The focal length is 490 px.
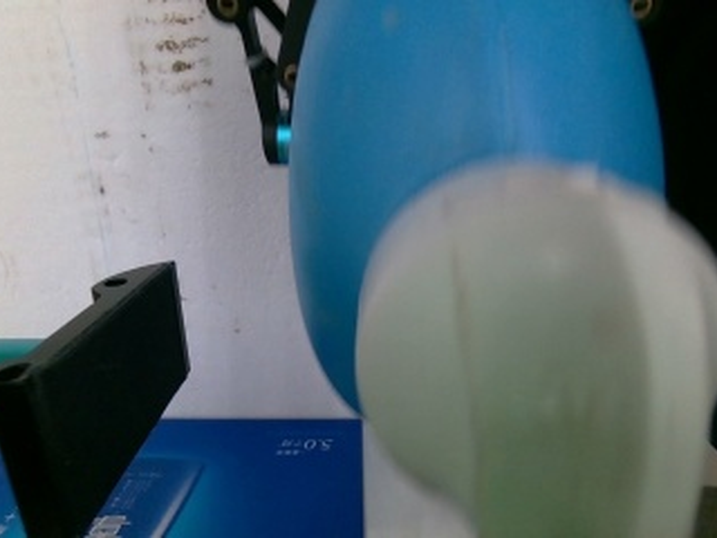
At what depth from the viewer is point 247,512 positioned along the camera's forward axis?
24.7 cm

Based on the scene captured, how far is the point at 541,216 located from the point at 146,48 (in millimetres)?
271

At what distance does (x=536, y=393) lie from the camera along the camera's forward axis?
0.211 ft

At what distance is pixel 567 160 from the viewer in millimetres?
69

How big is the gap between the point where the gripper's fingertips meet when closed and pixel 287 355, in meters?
0.22

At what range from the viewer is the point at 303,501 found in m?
0.25

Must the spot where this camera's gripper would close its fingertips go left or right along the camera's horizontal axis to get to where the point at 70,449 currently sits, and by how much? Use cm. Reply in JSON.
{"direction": "left", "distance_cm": 5.2}

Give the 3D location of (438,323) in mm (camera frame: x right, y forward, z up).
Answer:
(11, 65, -7)

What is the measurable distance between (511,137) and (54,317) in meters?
0.32

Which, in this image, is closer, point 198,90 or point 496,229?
point 496,229

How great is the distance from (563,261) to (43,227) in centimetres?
31.4

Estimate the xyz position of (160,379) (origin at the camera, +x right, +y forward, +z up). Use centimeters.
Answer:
(-3.6, 9.0, -2.0)

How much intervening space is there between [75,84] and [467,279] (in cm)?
28.8

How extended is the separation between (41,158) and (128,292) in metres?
0.25

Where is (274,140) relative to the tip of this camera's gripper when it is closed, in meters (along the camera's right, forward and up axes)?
(-0.038, 0.033, 0.046)

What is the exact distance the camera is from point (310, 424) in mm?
319

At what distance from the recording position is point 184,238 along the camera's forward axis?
29.4 cm

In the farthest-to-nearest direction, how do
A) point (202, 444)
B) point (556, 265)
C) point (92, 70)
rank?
point (202, 444), point (92, 70), point (556, 265)

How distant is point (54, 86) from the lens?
0.889 feet

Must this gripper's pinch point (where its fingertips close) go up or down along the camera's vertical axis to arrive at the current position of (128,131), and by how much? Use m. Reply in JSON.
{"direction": "up", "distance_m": 0.085}

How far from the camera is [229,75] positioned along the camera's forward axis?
271 mm

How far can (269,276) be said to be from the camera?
0.30m

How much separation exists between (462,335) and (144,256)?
0.896ft

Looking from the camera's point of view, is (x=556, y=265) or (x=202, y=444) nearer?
(x=556, y=265)

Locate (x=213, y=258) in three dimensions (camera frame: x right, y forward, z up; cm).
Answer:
(-8.7, 29.8, 0.6)

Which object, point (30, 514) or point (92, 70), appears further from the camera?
point (92, 70)

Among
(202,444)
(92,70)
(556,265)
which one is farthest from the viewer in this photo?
(202,444)
